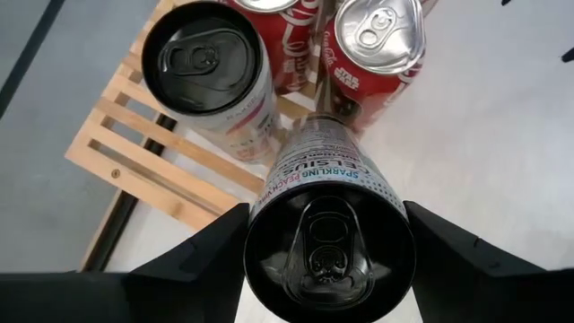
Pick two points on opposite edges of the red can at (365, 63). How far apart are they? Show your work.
Actual size: about 5.7 cm
Edge pixels: (321, 59), (419, 70)
Apparent size = sqrt((419 - 321)^2 + (70 - 59)^2) = 99 px
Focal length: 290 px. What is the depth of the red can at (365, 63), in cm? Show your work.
Depth = focal length * actual size / apparent size = 290 * 5.7 / 99 = 16.7 cm
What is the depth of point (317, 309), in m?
0.09
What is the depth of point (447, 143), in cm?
44.6
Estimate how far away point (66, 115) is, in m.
1.33
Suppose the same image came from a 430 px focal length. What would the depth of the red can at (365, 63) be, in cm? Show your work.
Depth = focal length * actual size / apparent size = 430 * 5.7 / 99 = 24.8 cm
